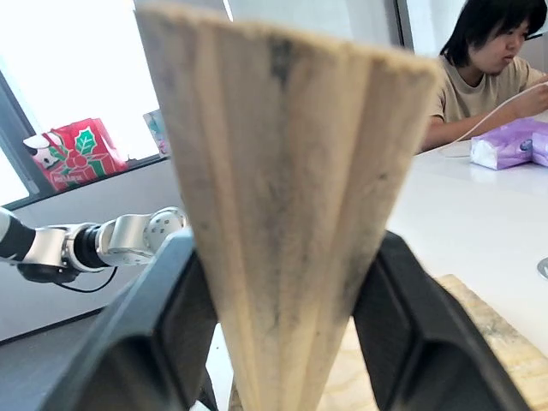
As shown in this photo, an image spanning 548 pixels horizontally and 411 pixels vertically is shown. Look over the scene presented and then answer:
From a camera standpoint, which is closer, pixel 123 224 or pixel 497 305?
pixel 497 305

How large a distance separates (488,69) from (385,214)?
1143 mm

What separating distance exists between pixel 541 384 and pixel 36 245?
0.548 m

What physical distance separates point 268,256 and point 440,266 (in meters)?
0.345

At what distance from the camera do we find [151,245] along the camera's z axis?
341 mm

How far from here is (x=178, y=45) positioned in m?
0.045

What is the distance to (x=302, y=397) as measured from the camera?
99 millimetres

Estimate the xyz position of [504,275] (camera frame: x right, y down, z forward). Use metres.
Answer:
(0.252, 0.063, 0.287)

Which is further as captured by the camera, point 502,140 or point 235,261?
point 502,140

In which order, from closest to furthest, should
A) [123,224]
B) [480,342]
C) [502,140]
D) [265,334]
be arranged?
[480,342] < [265,334] < [123,224] < [502,140]

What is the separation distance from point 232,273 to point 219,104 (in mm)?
39

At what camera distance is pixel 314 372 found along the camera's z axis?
0.297 feet

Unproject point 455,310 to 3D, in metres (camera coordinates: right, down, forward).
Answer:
(0.039, 0.020, 0.057)

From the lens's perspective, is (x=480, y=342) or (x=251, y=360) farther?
(x=251, y=360)

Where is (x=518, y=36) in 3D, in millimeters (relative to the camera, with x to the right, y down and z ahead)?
(737, -558, 769)

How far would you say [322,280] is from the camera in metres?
0.066

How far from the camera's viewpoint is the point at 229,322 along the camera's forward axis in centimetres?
7.8

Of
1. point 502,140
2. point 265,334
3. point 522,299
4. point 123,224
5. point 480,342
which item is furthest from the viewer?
point 502,140

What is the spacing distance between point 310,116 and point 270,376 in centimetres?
8.4

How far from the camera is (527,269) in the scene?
0.286m

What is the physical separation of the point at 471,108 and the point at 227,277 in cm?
119.1

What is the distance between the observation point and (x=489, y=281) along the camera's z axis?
0.940 ft

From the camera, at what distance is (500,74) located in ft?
2.941
